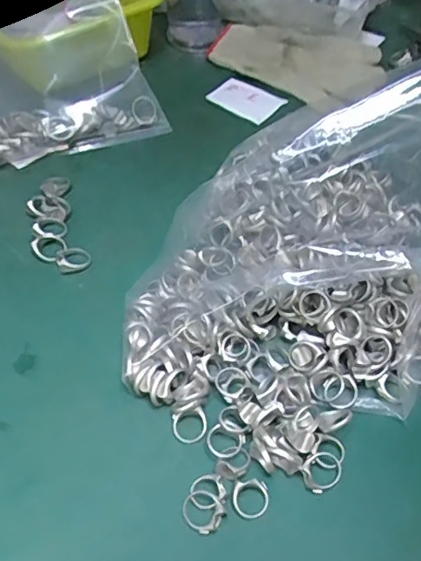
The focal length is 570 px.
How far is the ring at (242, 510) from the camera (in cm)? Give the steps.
Edge pixels: (251, 479), (250, 520)
Physical size: about 2.7 cm
Apparent size = sqrt((251 - 250)^2 + (520 - 479)^2) = 41 px
Depth = focal length * physical size / apparent size = 570 * 2.7 / 41 = 37.5 cm
